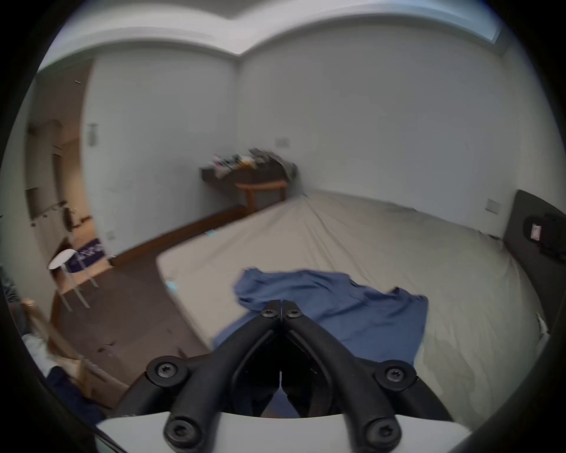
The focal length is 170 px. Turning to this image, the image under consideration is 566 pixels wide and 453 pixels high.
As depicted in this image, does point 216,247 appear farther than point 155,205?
No

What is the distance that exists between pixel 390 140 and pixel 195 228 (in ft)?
7.42

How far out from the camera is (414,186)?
3.503 ft

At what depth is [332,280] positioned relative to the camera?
43.9 cm

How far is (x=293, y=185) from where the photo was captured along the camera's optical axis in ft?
5.79

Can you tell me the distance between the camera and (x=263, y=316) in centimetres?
8.6

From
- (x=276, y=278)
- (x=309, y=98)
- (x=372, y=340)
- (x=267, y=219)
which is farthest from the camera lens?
(x=309, y=98)

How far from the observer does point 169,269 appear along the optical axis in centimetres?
47.0

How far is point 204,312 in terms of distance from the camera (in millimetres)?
346

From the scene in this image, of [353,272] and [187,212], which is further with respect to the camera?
[187,212]

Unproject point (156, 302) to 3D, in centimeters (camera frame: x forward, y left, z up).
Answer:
(105.7, 107.3, -63.4)

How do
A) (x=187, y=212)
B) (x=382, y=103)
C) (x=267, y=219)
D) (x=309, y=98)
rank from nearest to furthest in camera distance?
(x=267, y=219), (x=382, y=103), (x=309, y=98), (x=187, y=212)

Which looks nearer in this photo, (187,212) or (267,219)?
(267,219)

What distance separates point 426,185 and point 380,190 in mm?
413

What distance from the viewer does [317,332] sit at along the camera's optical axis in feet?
0.23

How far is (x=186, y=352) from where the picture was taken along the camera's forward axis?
757mm

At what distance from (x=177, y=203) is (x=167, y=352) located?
1.57 meters

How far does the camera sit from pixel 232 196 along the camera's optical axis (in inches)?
91.15

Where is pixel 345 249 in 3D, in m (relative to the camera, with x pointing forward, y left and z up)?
(0.594, -0.232, -0.081)

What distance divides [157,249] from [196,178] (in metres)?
0.99

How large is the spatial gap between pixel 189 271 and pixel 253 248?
237mm

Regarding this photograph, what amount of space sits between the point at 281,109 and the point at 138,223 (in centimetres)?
196.9

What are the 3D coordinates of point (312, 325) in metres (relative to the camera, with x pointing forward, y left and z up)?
(0.076, -0.015, -0.051)
